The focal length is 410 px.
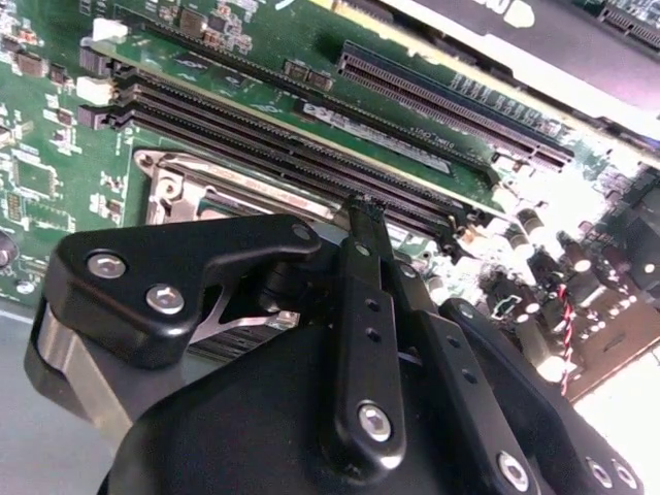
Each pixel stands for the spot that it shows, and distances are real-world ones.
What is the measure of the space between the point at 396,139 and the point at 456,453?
10.7 cm

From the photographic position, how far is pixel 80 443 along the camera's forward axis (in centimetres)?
18.8

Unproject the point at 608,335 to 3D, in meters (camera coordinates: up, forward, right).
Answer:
(-0.040, 0.176, 0.122)

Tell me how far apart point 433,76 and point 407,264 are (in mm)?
66

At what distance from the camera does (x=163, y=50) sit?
127 mm

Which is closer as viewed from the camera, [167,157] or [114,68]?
[114,68]

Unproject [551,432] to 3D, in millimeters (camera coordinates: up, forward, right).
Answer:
(-40, 87, 48)

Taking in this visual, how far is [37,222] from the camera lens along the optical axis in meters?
0.189

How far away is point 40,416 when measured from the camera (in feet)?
0.625

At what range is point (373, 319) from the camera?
3.43 inches

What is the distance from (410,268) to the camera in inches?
5.17

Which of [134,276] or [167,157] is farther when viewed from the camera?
[167,157]

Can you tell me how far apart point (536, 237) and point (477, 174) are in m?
0.040

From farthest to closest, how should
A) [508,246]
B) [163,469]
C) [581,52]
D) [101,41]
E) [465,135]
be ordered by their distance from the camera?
1. [508,246]
2. [465,135]
3. [101,41]
4. [581,52]
5. [163,469]

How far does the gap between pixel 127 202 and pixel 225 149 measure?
0.191 ft

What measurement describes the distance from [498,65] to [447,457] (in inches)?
2.81

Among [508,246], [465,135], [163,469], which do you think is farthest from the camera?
[508,246]

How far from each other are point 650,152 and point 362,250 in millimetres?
70

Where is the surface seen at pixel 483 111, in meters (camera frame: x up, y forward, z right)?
(0.046, 0.140, 0.053)

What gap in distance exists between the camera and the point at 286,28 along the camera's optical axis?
0.134 m

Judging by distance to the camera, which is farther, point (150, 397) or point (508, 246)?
point (508, 246)

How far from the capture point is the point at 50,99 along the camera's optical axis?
15.4 cm

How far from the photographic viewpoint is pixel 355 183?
161 mm
